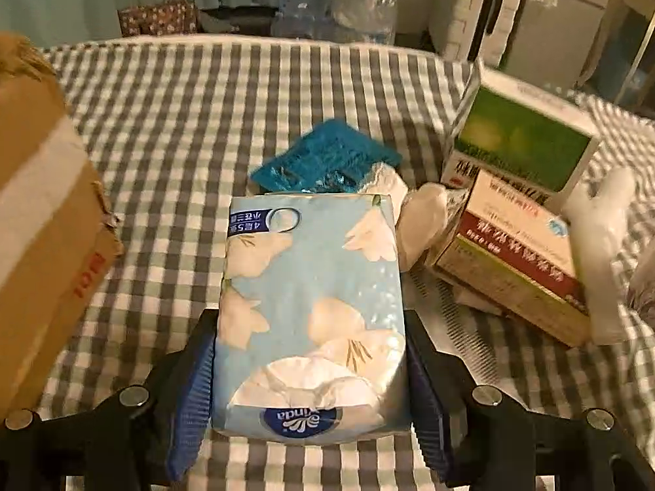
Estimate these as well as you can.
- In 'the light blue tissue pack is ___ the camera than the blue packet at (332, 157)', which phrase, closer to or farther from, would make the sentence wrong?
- farther from
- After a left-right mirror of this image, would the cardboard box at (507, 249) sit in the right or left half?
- left
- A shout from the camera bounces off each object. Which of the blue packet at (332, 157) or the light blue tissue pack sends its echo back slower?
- the blue packet
